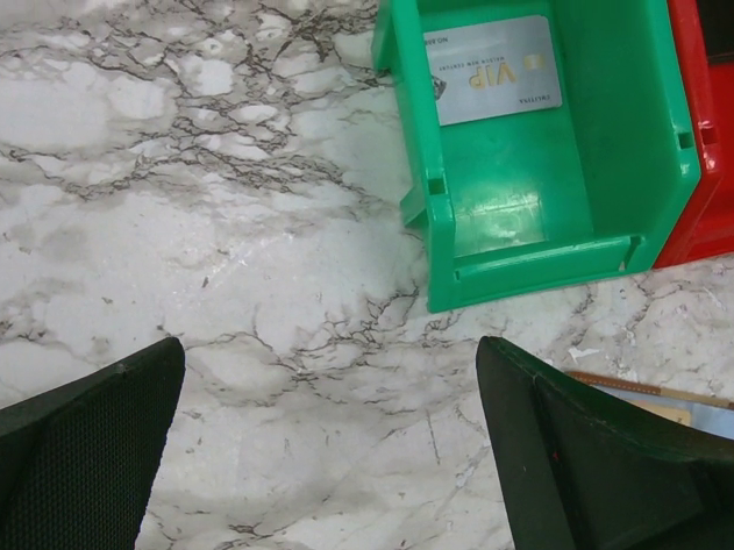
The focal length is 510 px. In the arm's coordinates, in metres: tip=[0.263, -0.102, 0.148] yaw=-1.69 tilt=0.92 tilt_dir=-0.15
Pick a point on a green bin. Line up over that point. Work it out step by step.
Green bin: at (543, 109)
Going straight down, the gripper lands at: (331, 329)
Error right in the picture ~ 0.123 m
Error up in the picture ~ 0.126 m
Picture right, in the arm's axes = (cos(yaw), sin(yaw)) = (cos(-1.69), sin(-1.69)) = (-0.119, -0.993)
Picture up, in the arm's axes = (-sin(yaw), cos(yaw)) = (0.993, -0.119)
Move = error right * picture right + error up * picture up = 0.123 * (-0.119, -0.993) + 0.126 * (0.993, -0.119) = (0.110, -0.137) m
New position = tip + move = (0.263, -0.102) + (0.110, -0.137) = (0.373, -0.239) m
Distance to move = sqrt(0.110**2 + (-0.137)**2) = 0.176 m
Lined up before moving (within 0.02 m)? 0.176 >= 0.02, so no
